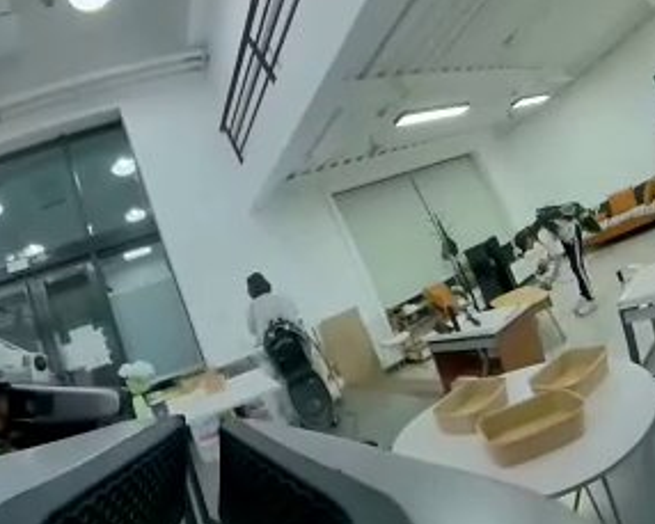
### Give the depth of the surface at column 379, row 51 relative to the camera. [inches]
106.4 in

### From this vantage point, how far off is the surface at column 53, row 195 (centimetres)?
347.9 cm

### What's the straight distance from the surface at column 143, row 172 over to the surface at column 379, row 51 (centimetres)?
302.1 cm

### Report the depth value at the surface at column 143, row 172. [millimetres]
3825 mm

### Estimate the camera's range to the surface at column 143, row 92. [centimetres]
408.4 cm

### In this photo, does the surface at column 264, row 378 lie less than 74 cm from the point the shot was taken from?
no

